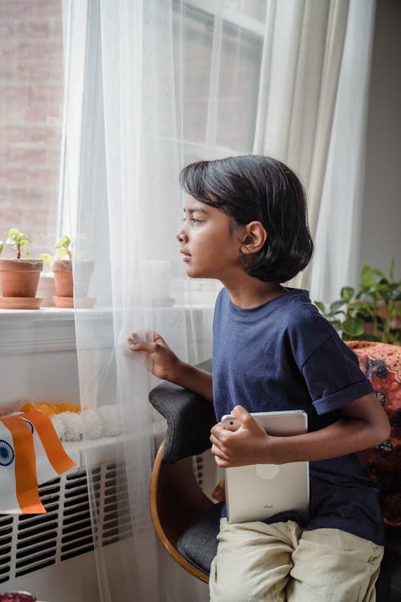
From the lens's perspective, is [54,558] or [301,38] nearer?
[54,558]

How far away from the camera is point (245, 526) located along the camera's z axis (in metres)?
1.34

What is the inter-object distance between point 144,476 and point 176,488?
0.09 m

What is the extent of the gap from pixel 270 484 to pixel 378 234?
76.5 inches

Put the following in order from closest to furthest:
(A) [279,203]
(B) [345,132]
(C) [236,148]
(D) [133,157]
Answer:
(A) [279,203] → (D) [133,157] → (C) [236,148] → (B) [345,132]

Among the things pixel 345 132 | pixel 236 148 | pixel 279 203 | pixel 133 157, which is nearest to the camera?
pixel 279 203

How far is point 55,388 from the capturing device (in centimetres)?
180

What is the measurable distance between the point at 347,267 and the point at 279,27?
3.06 feet

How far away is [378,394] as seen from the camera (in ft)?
5.54

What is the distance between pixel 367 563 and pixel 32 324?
3.22 ft

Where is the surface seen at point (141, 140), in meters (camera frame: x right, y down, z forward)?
(-0.15, -0.40, 1.64)

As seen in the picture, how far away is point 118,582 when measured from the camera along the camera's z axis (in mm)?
1725

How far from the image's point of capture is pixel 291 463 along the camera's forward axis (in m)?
1.33

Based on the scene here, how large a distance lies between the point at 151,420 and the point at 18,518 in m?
0.40

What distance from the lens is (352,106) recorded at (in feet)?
8.17

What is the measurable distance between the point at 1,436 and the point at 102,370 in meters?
0.29

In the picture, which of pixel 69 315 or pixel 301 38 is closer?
pixel 69 315

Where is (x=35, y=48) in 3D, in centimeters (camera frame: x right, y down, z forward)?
(-46, -70, 183)

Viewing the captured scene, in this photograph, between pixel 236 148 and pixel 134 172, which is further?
pixel 236 148

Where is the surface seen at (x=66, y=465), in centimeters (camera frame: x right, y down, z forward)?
(-32, 39, 156)

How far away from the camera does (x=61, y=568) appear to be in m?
1.66

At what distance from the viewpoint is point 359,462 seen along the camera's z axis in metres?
1.44

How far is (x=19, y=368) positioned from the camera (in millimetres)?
1716
